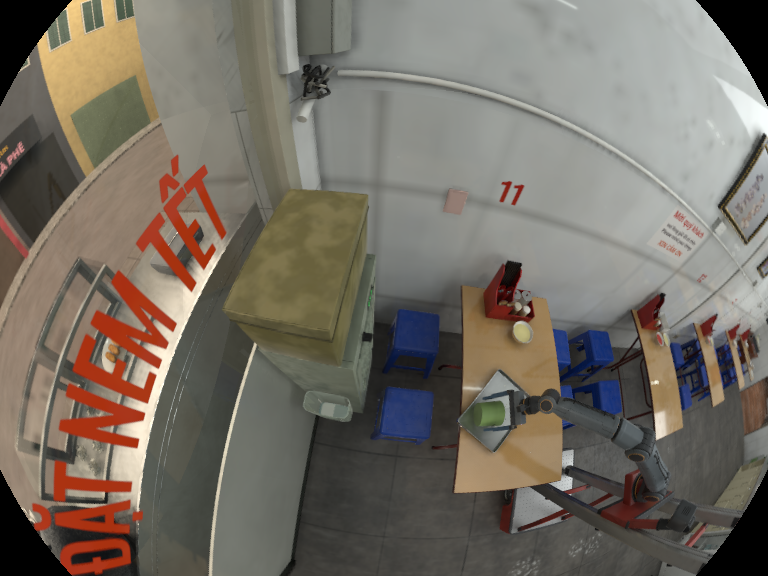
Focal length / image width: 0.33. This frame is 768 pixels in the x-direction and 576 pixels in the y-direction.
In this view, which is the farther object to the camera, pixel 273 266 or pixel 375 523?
pixel 375 523

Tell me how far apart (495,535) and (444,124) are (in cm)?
236.3

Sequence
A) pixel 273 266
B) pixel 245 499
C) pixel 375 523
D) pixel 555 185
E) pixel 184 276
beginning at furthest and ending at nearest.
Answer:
1. pixel 375 523
2. pixel 555 185
3. pixel 245 499
4. pixel 273 266
5. pixel 184 276

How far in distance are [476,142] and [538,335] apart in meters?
1.001

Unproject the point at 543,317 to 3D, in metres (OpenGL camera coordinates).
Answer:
(0.893, -0.165, -1.235)

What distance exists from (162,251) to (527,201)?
1.155m

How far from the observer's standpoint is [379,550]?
3.365ft

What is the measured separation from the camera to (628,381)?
65.82 inches

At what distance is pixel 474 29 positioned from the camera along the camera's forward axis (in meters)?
0.422

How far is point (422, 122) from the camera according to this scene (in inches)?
28.35

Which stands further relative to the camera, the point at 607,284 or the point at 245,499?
the point at 607,284

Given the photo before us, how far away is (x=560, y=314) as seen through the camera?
1.535 metres

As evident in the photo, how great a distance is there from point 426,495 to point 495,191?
70.16 inches

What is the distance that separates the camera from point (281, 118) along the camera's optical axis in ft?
1.730

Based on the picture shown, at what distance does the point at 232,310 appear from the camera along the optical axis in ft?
1.384

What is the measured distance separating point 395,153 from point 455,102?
0.944ft

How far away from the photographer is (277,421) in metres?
0.874

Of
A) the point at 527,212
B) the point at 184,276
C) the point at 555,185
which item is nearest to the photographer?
the point at 184,276

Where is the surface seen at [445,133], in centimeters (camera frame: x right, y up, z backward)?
(20.8, 52.2, -74.0)

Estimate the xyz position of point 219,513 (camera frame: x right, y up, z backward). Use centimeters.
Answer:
(-45.6, -62.5, -40.3)

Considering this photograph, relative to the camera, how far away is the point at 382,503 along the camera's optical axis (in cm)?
123.3

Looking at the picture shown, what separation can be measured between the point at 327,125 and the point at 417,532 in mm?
2228

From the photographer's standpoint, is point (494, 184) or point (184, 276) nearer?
point (184, 276)
